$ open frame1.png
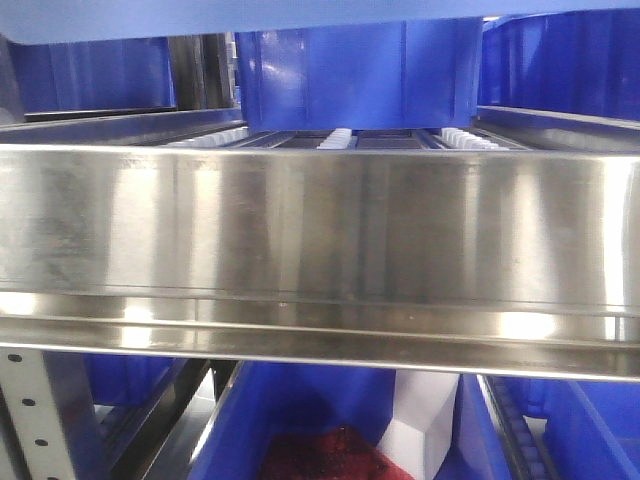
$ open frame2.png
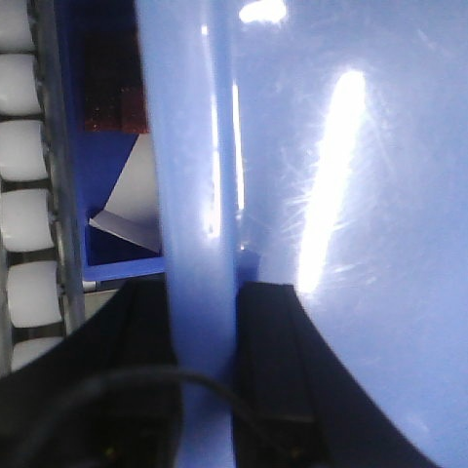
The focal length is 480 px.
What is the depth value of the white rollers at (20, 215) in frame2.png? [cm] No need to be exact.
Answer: 24 cm.
